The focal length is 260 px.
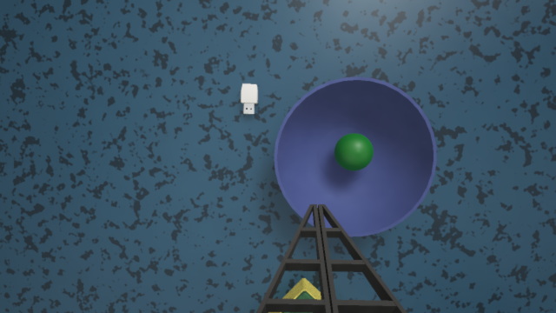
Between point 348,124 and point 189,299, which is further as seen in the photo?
point 189,299

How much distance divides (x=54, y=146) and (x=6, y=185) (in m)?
0.082

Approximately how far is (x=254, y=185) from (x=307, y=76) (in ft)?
0.462

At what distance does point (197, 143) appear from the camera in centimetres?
31.3

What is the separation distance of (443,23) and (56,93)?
45.2 centimetres

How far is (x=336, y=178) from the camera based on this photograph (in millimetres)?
303

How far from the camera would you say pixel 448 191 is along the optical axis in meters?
0.301

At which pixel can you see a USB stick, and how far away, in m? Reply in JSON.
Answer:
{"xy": [249, 97], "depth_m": 0.296}

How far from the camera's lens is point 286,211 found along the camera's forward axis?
313 millimetres

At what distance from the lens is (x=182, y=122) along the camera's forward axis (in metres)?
0.312

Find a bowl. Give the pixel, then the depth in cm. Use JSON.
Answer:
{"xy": [369, 187], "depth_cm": 29.8}

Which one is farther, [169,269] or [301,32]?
[169,269]

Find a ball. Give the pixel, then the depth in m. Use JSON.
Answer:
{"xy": [354, 151], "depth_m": 0.261}

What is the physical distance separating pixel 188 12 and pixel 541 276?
50.3cm

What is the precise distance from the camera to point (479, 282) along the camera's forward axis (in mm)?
307

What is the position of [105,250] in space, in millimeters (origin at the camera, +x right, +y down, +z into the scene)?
(-215, 118, 330)

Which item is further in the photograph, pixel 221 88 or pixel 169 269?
pixel 169 269

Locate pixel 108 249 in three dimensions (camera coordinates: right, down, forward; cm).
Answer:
(-21.2, 11.6, 33.0)

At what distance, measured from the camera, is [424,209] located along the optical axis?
0.304 metres

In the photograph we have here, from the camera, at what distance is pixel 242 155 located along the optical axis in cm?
31.1
